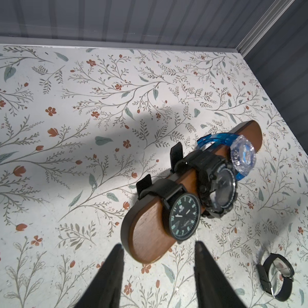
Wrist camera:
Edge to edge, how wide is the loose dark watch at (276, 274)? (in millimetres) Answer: Approximately 69 millimetres
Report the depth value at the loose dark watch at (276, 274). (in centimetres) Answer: Approximately 35.6 centimetres
